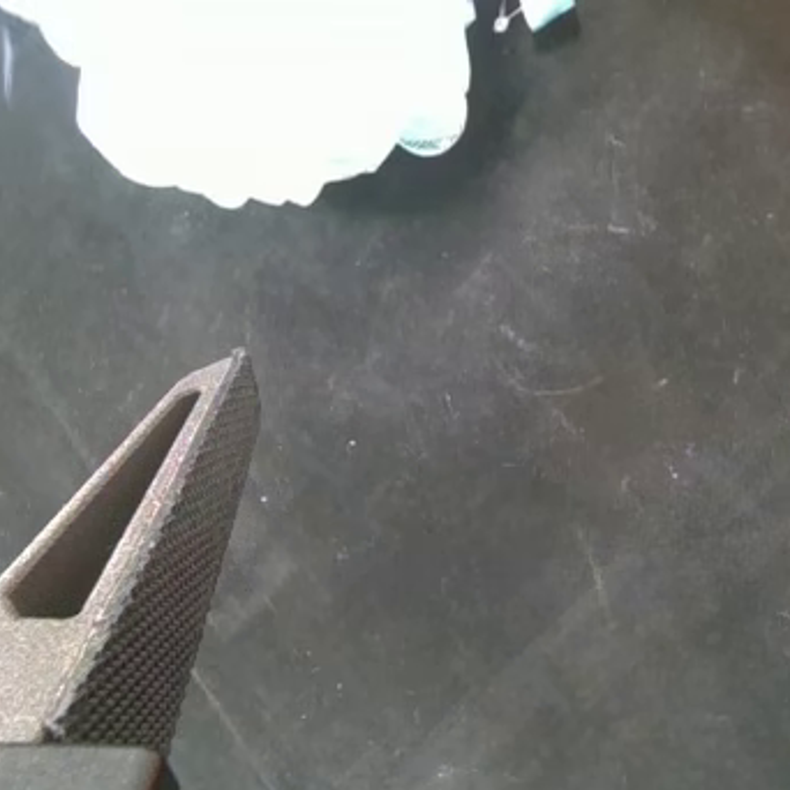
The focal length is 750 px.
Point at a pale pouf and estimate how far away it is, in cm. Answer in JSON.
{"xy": [273, 93], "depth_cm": 22.1}
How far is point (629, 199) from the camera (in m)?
0.248
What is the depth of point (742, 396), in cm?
23.5
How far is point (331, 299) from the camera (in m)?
0.287
